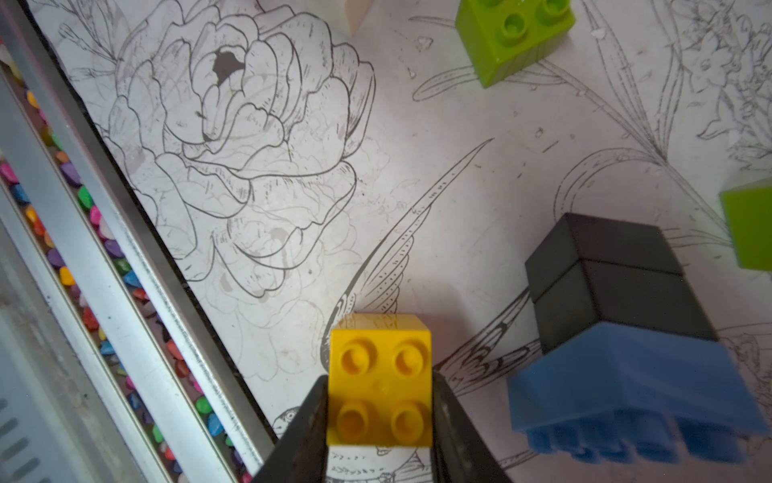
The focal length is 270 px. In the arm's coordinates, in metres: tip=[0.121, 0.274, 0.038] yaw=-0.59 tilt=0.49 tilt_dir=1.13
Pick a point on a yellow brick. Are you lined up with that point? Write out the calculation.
Yellow brick: at (378, 355)
Where the gripper would land: (381, 391)
Offset right in the picture ≈ 0.000 m
Offset up in the picture ≈ 0.016 m
Picture right, in the arm's axes = (cos(yaw), sin(yaw)) = (cos(-0.59), sin(-0.59)) = (0.831, -0.556)
Picture up, in the arm's axes = (-sin(yaw), cos(yaw)) = (0.556, 0.831)
Move = offset right × picture right + offset up × picture up = 0.000 × (0.831, -0.556) + 0.016 × (0.556, 0.831) = (0.009, 0.013) m
New position = tip + move = (0.121, 0.274) + (0.009, 0.013) = (0.130, 0.287) m
Length of the move = √(0.009² + 0.013²) = 0.016 m
Lined up (within 0.02 m)? 0.016 < 0.02, so yes
